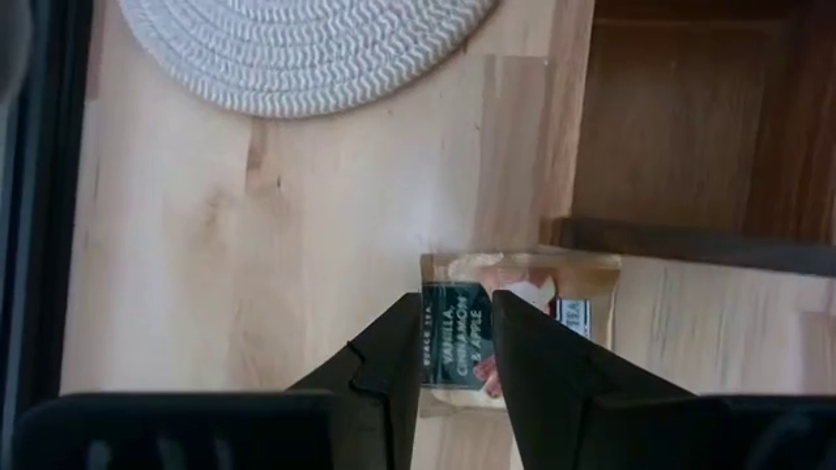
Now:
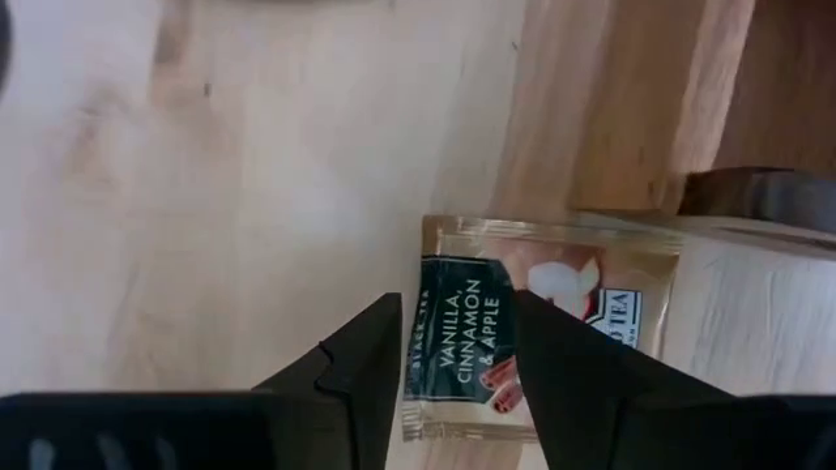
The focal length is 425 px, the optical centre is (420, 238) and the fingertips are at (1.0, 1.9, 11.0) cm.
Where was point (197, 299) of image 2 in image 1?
[280, 321]
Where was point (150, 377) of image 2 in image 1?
[254, 374]
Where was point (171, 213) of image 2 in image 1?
[261, 265]
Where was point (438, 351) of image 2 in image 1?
[441, 351]
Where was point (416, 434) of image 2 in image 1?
[430, 414]
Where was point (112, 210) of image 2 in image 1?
[225, 267]
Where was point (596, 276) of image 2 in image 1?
[553, 290]
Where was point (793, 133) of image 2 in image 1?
[694, 167]
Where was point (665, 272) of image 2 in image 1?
[609, 283]
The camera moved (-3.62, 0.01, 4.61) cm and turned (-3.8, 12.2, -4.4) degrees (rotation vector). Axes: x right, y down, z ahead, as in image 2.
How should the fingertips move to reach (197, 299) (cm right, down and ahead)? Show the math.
Same point in image 1: (280, 321)
Lens distortion: small
Corrected for the turn = (280, 321) rotated by (3.8, -12.2, 4.4) degrees = (167, 283)
Disparity in x = 167 - 197 = -30 px
Pixels from centre = 167 - 420 = -253 px
Depth = (focal length * move right - pixels from centre * move ahead) / disparity = (425 * (-3.62) - (-253) * 4.61) / (-30) = (-1538.5 - (-1166.33)) / (-30) = -372.17 / (-30) = 12.4 cm
Right of the camera = (x - centre x) * depth / focal length = (197 - 420) * 12.4 / 425 = -6.5 cm
Down from the camera = (y - centre y) * depth / focal length = (299 - 238) * 12.4 / 425 = 1.8 cm
From the fingertips = (right, down, depth) - fingertips = (-6.5, 1.8, 12.4) - (1.0, 1.9, 11.0) = (-7.5, -0.1, 1.4) cm
Between the fingers? no
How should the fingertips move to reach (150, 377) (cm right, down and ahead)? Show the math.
Same point in image 1: (254, 374)
Lens distortion: small
Corrected for the turn = (254, 374) rotated by (3.8, -12.2, 4.4) degrees = (133, 340)
Disparity in y = 340 - 377 = -37 px
Pixels from centre = 340 - 238 = 102 px
Depth = (focal length * move down - pixels from centre * move ahead) / disparity = (425 * 0.01 - 102 * 4.61) / (-37) = (4.25 - 470.22) / (-37) = -465.97 / (-37) = 12.6 cm
Right of the camera = (x - centre x) * depth / focal length = (150 - 420) * 12.6 / 425 = -8.0 cm
Down from the camera = (y - centre y) * depth / focal length = (377 - 238) * 12.6 / 425 = 4.1 cm
From the fingertips = (right, down, depth) - fingertips = (-8.0, 4.1, 12.6) - (1.0, 1.9, 11.0) = (-9.0, 2.2, 1.6) cm
Between the fingers? no
